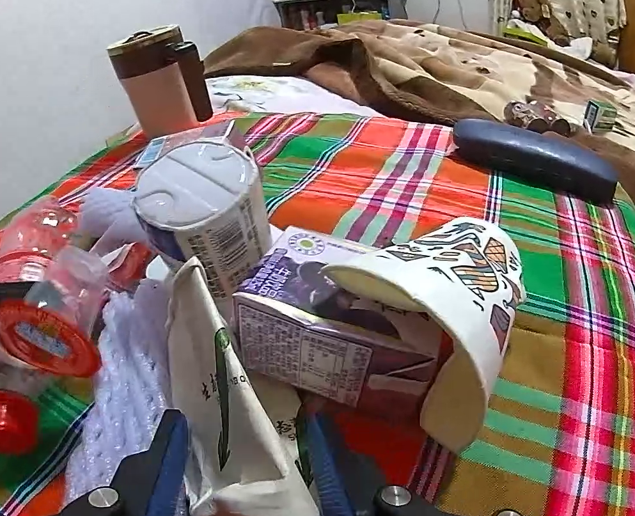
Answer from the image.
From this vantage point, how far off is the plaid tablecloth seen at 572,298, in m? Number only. 0.17
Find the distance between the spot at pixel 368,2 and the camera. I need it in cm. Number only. 199
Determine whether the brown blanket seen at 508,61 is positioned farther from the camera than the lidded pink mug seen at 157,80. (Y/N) Y
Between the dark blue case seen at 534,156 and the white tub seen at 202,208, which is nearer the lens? white tub
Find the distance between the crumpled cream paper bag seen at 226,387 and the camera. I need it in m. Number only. 0.10
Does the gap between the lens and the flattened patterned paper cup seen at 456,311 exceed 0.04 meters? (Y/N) Y
